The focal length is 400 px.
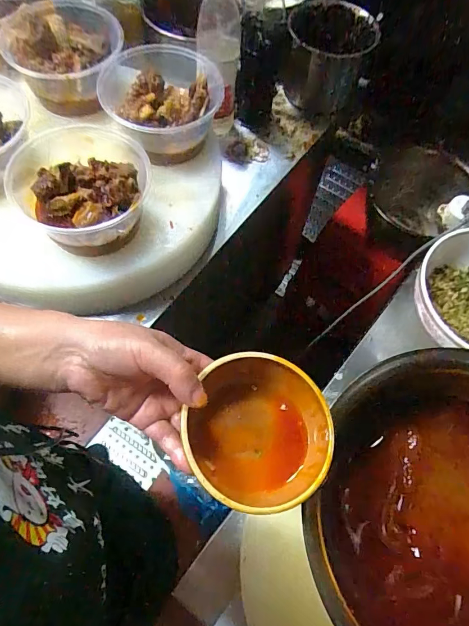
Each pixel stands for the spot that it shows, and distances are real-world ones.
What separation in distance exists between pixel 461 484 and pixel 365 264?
34.97 inches

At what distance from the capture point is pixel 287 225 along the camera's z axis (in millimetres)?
1245

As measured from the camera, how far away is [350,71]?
81.1 centimetres

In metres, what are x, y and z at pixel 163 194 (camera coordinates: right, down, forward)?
(-0.105, -0.158, 0.614)

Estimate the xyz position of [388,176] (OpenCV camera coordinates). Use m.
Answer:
(0.360, -0.297, 1.013)

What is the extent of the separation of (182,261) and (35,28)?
1.265 ft

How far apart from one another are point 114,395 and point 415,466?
0.313 meters

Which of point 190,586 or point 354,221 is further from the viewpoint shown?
point 354,221

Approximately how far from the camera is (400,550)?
1.235 ft

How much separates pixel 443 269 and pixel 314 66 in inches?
17.14

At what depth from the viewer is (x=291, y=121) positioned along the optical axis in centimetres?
83.5

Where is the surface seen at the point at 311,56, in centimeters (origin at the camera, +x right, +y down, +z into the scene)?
(13.0, -42.3, 77.5)

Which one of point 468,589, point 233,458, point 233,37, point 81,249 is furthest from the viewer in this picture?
point 233,37

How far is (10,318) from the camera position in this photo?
309 mm

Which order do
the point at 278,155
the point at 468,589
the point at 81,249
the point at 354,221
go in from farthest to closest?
the point at 354,221 → the point at 278,155 → the point at 81,249 → the point at 468,589

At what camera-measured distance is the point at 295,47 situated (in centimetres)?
77.0

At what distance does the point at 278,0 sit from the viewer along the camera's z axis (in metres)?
0.778

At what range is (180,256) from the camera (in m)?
0.598

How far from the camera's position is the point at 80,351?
28.1 cm

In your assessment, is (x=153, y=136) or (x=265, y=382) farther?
(x=153, y=136)

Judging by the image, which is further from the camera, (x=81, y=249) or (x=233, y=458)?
(x=81, y=249)

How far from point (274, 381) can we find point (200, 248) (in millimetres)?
338

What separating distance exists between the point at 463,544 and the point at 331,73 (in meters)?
0.787
